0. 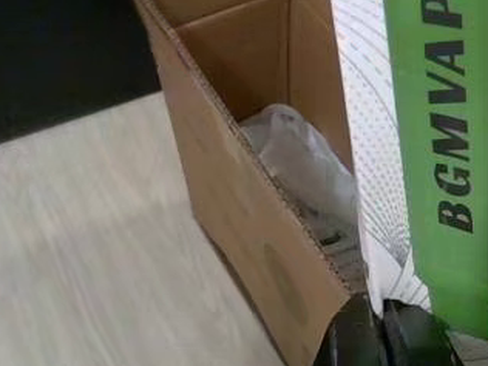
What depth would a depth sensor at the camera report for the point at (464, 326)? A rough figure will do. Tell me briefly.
Roughly 94 mm.
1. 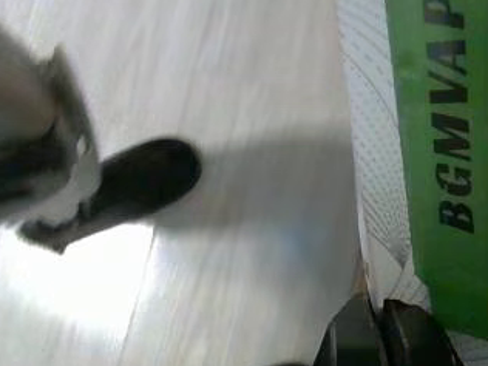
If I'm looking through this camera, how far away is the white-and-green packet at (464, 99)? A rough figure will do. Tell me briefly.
Looks like 77 mm.
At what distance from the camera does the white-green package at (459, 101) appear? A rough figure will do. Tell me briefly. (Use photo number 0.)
It's about 79 mm away.
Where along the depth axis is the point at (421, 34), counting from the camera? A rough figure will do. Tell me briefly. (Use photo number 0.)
Its depth is about 80 mm.
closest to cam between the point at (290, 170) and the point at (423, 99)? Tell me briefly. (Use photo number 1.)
Should be the point at (423, 99).
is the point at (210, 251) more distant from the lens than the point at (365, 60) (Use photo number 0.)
yes
